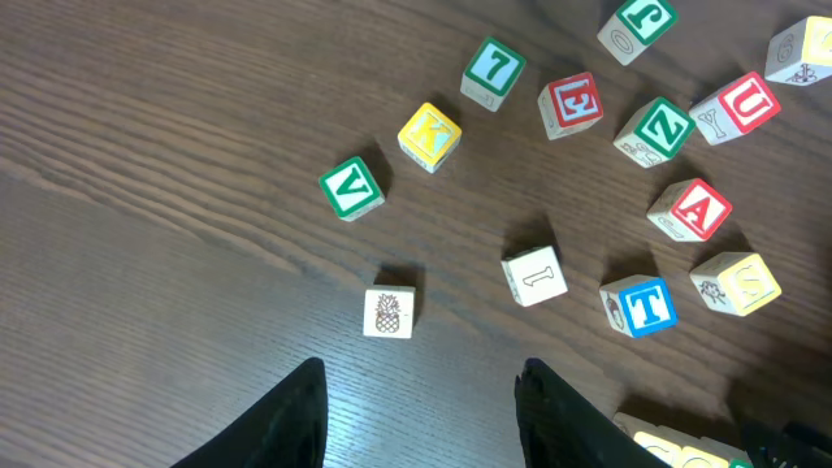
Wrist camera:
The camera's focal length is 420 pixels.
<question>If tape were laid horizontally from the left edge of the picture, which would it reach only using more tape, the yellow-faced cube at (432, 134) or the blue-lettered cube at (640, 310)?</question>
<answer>The blue-lettered cube</answer>
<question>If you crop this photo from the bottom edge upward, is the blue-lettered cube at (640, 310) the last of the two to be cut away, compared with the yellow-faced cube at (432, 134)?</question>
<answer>No</answer>
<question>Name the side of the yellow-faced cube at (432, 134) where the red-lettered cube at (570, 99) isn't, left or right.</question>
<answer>Left</answer>
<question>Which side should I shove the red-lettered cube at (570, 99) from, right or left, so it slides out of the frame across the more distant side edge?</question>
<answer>Right</answer>
